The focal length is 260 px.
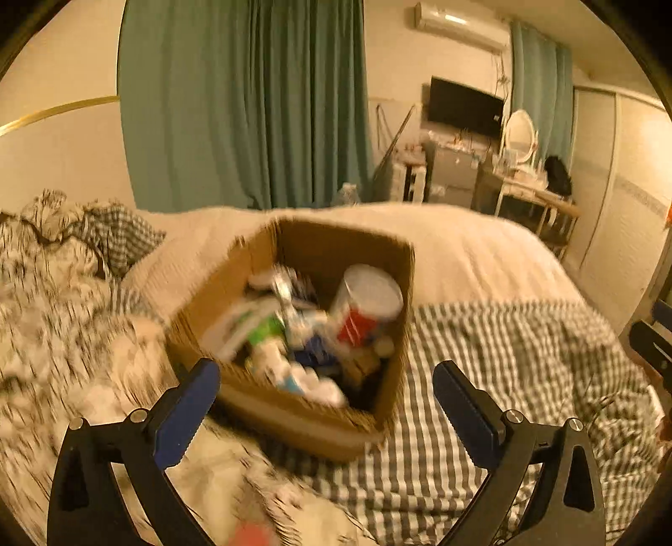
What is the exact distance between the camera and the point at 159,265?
19.55 inches

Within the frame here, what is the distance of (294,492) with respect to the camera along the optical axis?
17.1 centimetres

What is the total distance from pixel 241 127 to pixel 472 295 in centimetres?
154.2

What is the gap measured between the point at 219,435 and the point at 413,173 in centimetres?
190.3

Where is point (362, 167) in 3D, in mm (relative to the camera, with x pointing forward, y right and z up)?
(1811, 260, 916)

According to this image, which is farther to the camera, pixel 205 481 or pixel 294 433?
pixel 294 433

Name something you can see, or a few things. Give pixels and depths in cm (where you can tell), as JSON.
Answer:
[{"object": "mirror", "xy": [521, 135]}, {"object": "crumpled patterned blanket", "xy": [63, 294]}, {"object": "cream quilt", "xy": [483, 252], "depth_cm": 50.6}, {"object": "open cardboard box", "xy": [294, 424], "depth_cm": 20.1}]

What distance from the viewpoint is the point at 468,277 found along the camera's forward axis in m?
0.46

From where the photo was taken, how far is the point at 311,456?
258 millimetres

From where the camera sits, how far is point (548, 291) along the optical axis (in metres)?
0.45

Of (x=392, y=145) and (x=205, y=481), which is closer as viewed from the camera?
(x=205, y=481)

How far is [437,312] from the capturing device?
420 millimetres

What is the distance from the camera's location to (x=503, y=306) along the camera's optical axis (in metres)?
0.40

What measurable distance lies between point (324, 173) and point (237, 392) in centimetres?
181.0

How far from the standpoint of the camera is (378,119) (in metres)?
1.66

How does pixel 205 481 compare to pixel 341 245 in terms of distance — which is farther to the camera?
pixel 341 245

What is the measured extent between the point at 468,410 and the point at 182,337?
0.26m

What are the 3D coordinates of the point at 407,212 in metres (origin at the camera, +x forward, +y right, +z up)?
(0.600, 0.195, 0.185)
